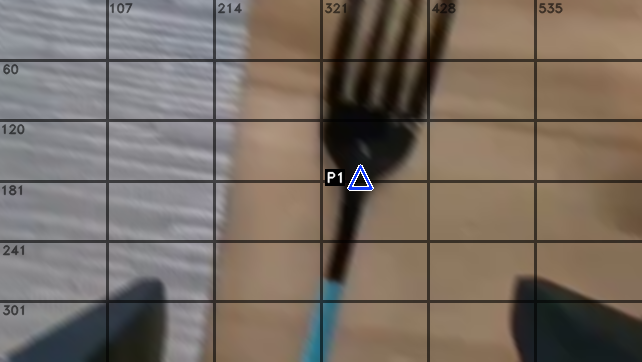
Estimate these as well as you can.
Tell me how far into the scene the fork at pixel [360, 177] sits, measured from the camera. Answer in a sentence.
From the lens, the fork at pixel [360, 177] is about 142 mm away.
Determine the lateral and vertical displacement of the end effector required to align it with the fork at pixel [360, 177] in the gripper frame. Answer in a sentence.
Getting the TCP in line with the fork at pixel [360, 177] takes 6 mm right and 10 mm up.
